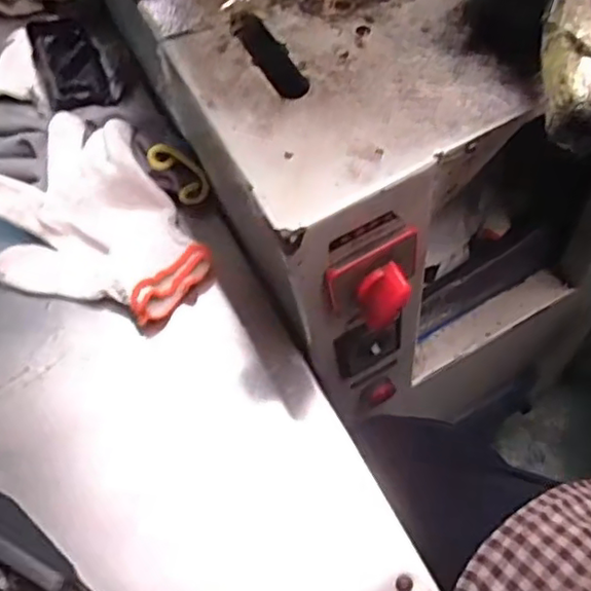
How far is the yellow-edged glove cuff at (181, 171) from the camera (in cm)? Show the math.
Edges: (152, 144), (204, 202)
Actual size ≈ 6.0 cm
Size in pixels = sqrt((204 - 152)^2 + (202 - 144)^2) = 78 px
Focal length ≈ 660 px
Distance = focal length * actual size / size in pixels = 660 * 6.0 / 78 = 50.8 cm
